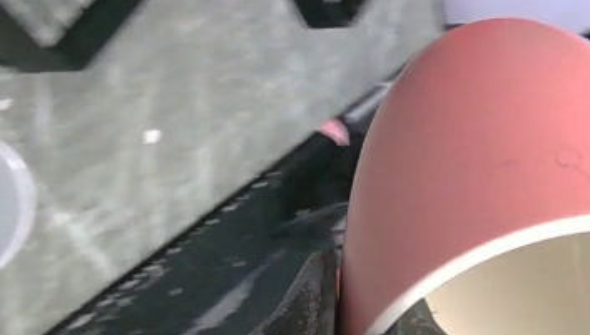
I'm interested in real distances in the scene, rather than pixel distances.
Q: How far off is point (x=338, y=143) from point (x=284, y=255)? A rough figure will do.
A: 0.12 m
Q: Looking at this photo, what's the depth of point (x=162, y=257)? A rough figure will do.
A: 0.53 m
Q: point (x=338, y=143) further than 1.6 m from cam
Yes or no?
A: no
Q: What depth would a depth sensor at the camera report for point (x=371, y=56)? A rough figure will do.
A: 0.72 m
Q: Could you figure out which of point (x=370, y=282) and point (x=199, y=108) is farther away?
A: point (x=199, y=108)
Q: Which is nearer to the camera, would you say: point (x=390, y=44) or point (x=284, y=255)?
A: point (x=284, y=255)
